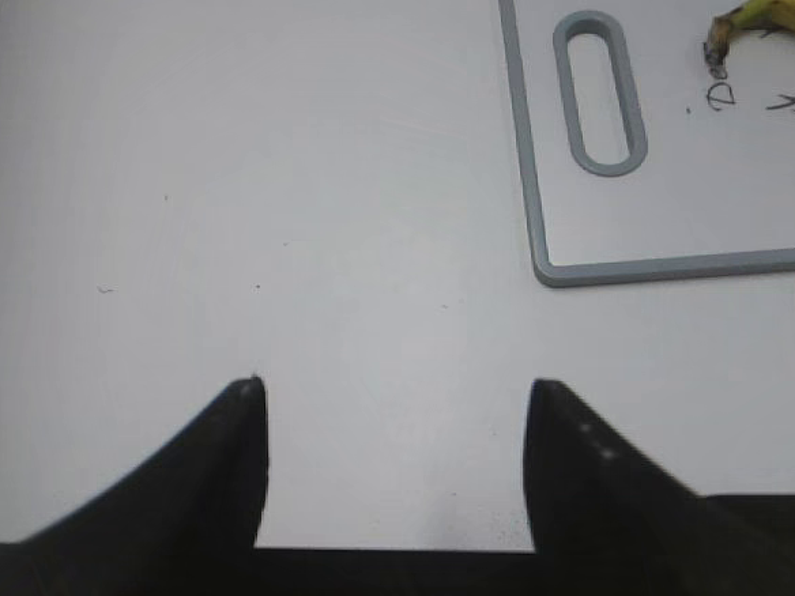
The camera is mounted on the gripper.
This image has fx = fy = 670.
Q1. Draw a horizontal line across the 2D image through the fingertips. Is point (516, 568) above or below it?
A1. In the 2D image, point (516, 568) is below the fingertips.

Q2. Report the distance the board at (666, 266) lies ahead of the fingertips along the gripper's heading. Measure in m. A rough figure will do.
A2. 0.21 m or so.

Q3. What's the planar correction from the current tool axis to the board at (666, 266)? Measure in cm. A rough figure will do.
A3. The gripper should go 14 cm right and 5 cm down.

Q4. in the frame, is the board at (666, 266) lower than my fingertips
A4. No.

